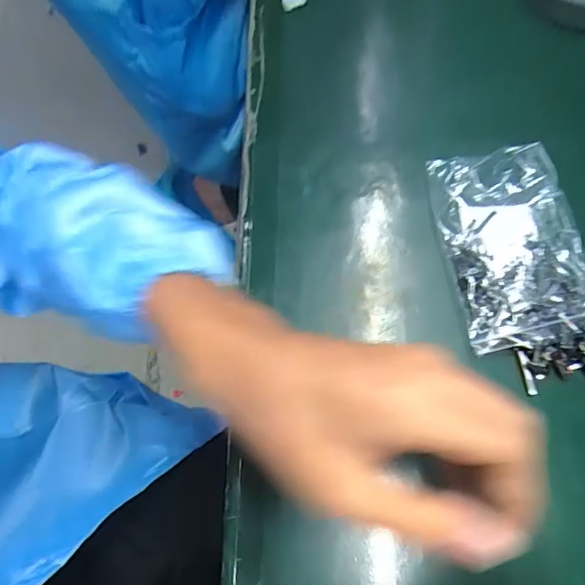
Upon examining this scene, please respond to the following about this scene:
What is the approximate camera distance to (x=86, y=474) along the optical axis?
1.095 ft

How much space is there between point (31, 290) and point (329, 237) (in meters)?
0.182

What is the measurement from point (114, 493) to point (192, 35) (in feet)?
1.743

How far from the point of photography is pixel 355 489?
16.1 cm

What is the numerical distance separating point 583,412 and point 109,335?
0.284m

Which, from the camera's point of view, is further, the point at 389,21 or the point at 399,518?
the point at 389,21

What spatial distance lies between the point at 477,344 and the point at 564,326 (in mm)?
57

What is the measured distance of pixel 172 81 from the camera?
61.3 centimetres

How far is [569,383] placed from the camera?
260mm

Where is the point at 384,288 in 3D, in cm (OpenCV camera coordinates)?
(6.2, -0.1, 29.8)

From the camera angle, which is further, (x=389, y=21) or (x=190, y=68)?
(x=389, y=21)

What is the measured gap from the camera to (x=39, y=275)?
0.269 m

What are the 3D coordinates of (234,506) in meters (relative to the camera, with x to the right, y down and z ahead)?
(-0.031, 0.119, 0.246)

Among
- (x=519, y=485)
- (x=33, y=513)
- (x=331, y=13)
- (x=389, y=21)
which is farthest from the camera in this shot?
(x=389, y=21)

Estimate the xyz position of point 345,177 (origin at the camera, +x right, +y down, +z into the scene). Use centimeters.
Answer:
(3.9, -7.6, 32.3)

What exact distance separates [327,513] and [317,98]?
1.018 metres

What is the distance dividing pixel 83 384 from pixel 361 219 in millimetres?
272

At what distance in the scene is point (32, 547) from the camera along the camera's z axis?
265mm

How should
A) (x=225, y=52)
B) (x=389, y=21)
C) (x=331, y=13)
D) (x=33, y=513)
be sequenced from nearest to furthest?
(x=33, y=513)
(x=225, y=52)
(x=331, y=13)
(x=389, y=21)

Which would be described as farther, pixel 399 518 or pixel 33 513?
pixel 33 513

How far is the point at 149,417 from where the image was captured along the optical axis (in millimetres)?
420

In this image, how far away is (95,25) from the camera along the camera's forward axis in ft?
2.008

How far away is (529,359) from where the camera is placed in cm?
26.4
